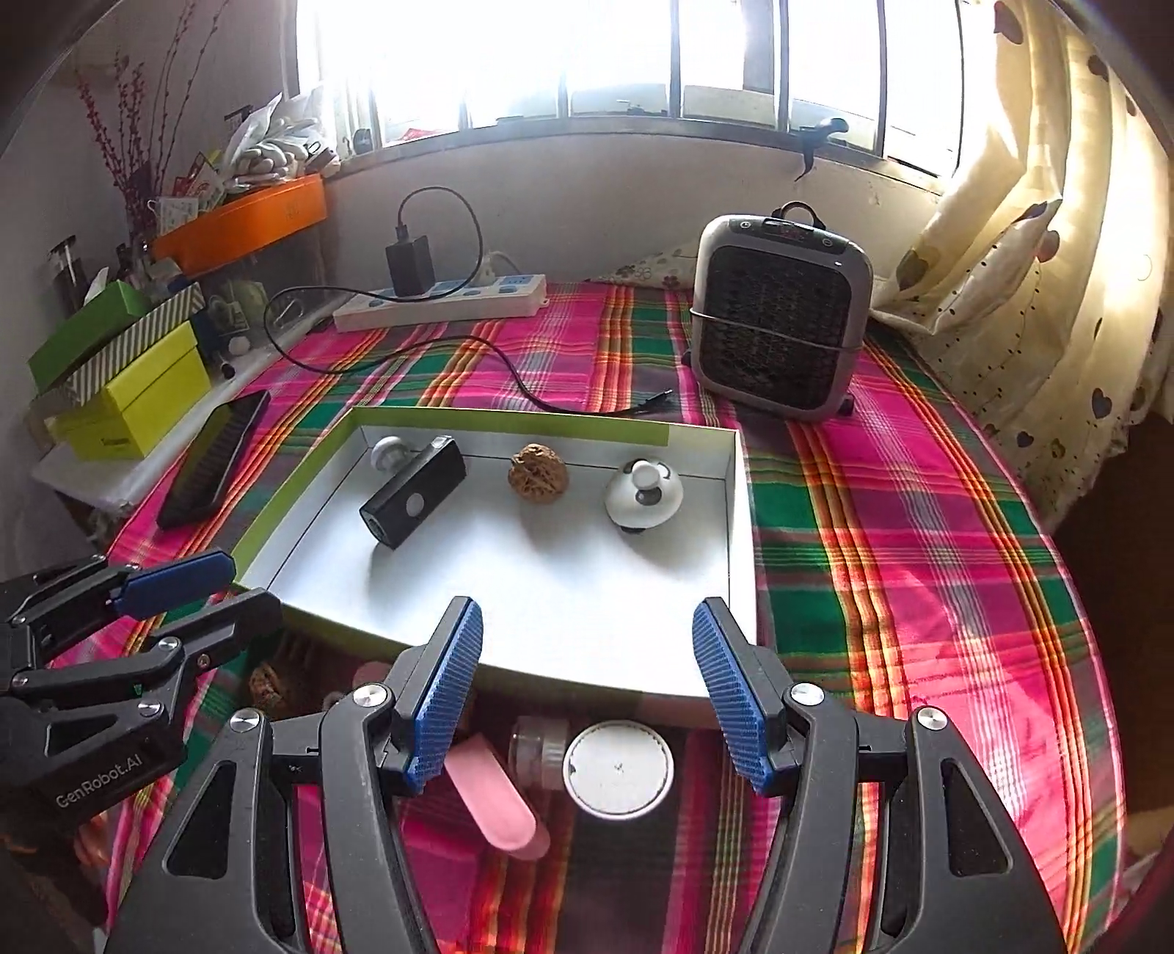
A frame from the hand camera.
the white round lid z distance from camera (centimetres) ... 11.9
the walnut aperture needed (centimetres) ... 3.1
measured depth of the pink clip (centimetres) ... 11.8
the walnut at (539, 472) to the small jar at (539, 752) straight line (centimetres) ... 13.8
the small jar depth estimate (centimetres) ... 12.9
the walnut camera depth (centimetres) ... 22.9
